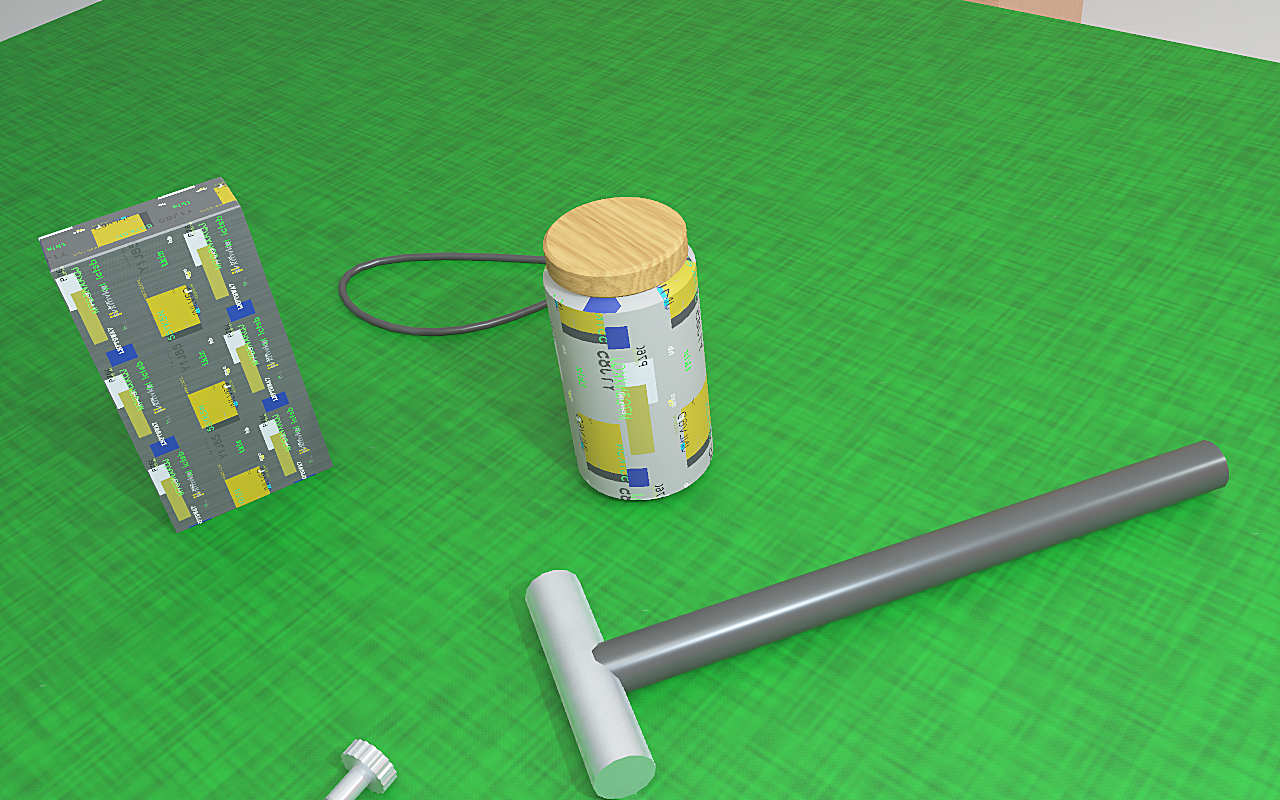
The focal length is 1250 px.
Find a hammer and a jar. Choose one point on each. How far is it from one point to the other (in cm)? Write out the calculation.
Hammer: pixel (819, 600), depth ≈ 55.9 cm
Jar: pixel (629, 346), depth ≈ 58.1 cm
Gap across the image ≈ 14.2 cm
Depth gap = 58.1 - 55.9 = 2.2 cm
Straight-line distance = √(gap across the image² + depth gap²) = √(14.2² + 2.2²) = 14.4 cm
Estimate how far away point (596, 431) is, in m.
0.621
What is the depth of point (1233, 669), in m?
0.534
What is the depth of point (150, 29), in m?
1.247
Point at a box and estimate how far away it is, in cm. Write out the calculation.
Location: (191, 349)
Edge pixels: (106, 385), (281, 320)
Size in pixels = √((281 - 106)² + (385 - 320)²) = 187 px
True size ≈ 8.8 cm
Distance from the camera = focal length · true size / size in pixels = 1250 · 8.8 / 187 = 58.8 cm
